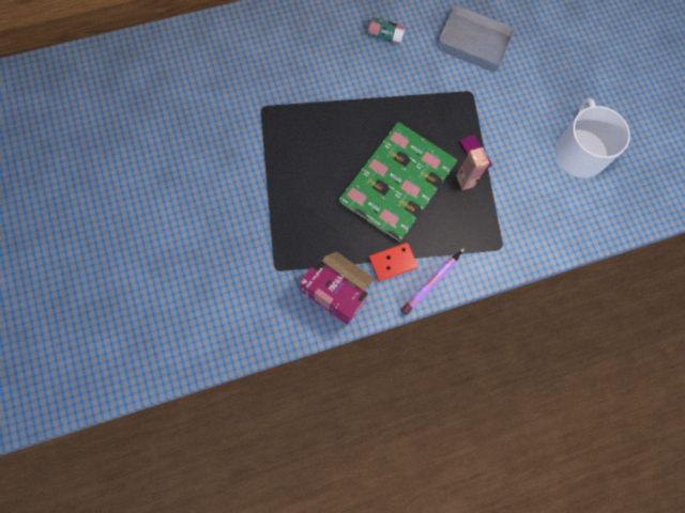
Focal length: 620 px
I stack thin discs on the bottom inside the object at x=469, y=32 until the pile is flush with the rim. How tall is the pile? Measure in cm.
2.3
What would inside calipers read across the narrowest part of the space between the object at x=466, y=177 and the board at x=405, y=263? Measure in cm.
13.8
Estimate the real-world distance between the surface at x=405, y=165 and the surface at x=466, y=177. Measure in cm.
10.5
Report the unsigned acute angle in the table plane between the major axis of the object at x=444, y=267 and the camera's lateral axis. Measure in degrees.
46
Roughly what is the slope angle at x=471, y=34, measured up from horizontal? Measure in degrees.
0
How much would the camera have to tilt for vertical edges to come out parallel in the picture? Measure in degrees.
73
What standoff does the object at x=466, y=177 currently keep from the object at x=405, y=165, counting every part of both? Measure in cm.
1.3
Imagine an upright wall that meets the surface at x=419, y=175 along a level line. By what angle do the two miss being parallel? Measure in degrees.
90
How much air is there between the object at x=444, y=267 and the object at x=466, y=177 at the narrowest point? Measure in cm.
10.6
